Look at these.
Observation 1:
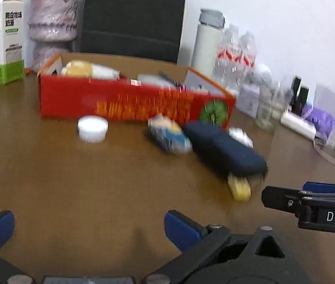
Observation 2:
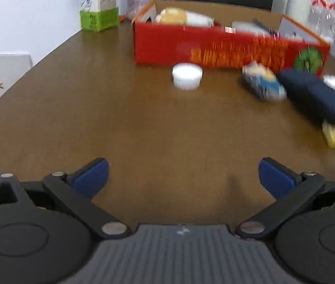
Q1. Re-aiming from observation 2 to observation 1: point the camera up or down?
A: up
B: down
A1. A

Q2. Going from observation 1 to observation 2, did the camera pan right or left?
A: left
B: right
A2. A

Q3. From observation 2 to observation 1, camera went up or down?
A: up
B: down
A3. A

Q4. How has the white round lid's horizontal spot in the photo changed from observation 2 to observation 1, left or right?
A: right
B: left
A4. B

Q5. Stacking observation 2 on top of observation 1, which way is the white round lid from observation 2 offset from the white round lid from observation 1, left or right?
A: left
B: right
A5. B

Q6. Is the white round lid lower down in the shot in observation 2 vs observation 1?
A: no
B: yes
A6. A

